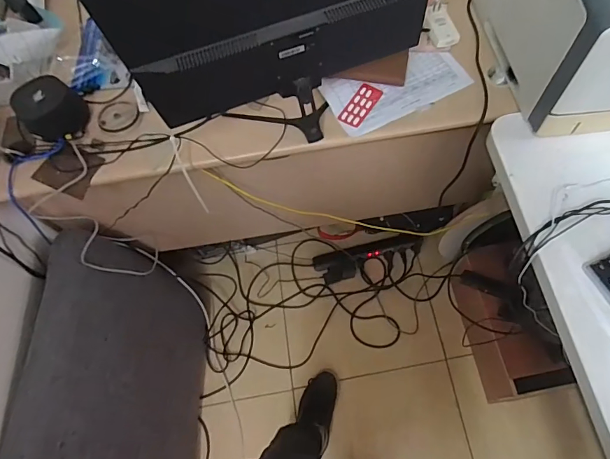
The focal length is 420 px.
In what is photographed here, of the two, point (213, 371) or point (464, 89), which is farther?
point (213, 371)

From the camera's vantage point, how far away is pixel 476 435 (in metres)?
1.24

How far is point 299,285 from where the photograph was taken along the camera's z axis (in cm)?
150.0

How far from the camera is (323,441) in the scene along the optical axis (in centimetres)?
118.0

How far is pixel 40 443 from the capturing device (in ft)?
2.77

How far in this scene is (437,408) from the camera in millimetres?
1293

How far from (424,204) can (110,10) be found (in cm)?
95.9

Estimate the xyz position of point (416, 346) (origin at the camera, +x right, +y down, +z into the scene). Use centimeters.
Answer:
(37.4, 38.8, 136.7)

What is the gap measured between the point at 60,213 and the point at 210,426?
0.77m

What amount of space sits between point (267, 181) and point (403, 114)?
0.54 m

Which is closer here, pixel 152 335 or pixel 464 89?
pixel 464 89

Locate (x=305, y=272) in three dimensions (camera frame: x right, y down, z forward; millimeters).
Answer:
(5, 153, 1508)

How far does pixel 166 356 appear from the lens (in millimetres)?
1217

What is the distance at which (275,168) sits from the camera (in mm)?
1239

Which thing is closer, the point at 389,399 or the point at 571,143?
the point at 571,143

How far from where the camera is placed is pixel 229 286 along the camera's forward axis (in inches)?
59.24

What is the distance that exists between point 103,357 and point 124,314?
11.3 cm

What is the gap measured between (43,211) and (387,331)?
103.9 centimetres

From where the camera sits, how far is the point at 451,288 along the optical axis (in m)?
1.21

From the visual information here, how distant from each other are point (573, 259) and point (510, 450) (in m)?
0.83

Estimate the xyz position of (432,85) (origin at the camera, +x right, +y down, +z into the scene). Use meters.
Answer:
(0.269, -0.302, 0.849)

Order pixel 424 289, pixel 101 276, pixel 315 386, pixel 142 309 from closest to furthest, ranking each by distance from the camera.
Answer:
1. pixel 101 276
2. pixel 142 309
3. pixel 315 386
4. pixel 424 289

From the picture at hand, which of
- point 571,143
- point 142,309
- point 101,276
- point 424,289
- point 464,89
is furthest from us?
point 424,289
